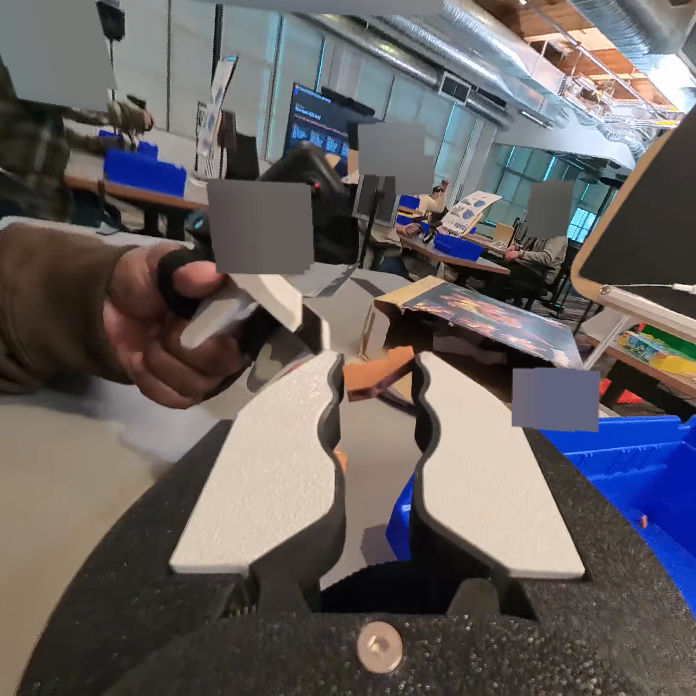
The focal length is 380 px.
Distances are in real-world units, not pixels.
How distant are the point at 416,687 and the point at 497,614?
0.059 ft

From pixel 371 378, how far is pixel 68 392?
0.291m

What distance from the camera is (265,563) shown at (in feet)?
0.203

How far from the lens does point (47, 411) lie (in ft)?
0.947

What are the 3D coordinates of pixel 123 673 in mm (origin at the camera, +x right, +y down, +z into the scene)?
(-29, 43, 49)

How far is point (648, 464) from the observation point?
298 mm

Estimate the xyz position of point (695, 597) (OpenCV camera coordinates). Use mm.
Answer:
(260, 186, 244)

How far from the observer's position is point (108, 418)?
295 millimetres

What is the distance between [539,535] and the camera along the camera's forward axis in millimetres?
63

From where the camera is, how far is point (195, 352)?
0.769 feet

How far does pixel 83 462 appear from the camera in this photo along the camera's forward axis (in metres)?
0.252

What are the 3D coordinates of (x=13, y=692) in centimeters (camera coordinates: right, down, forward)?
(-12.6, 13.3, 14.6)

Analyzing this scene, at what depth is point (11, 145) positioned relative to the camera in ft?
5.977

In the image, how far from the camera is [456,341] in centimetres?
56.9

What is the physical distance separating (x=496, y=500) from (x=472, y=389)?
39 mm
